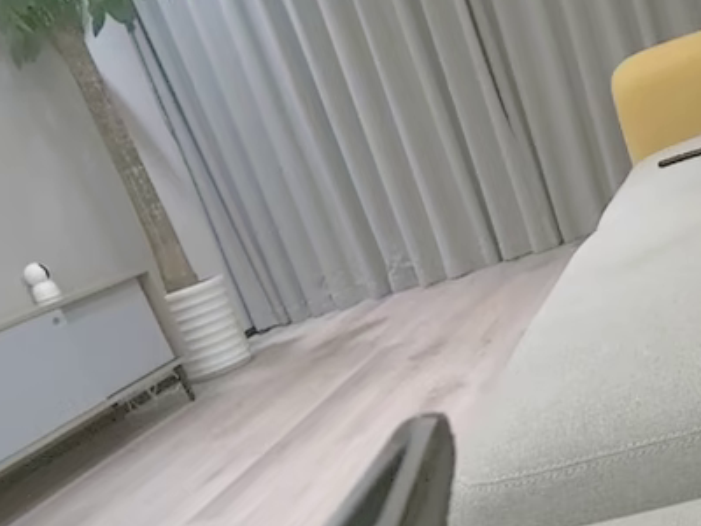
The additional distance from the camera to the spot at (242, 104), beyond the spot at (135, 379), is 3.7 feet.
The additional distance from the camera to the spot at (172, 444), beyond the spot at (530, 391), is 6.7 feet.
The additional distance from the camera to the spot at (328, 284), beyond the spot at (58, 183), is 2.0 feet.
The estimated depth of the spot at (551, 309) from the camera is 3.6 feet.
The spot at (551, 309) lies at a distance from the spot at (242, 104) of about 11.0 feet.
